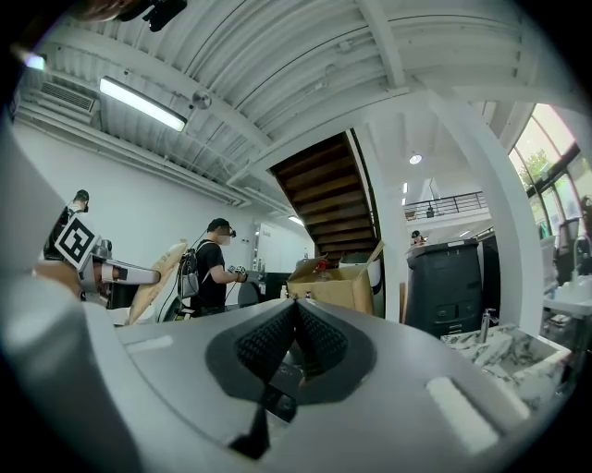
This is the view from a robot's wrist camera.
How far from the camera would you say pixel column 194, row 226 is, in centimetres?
Roughly 231.8 cm
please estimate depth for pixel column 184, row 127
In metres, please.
Roughly 1.111 m
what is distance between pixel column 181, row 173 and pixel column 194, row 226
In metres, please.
Roughly 1.001 m
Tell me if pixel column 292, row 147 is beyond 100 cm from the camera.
Yes
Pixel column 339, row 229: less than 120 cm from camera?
No
